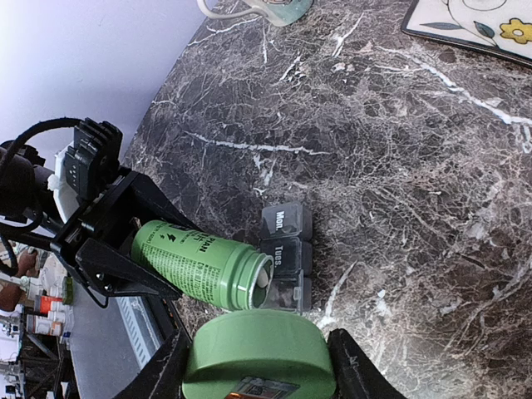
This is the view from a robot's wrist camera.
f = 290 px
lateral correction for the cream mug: Right
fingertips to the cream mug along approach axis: 33.6 cm
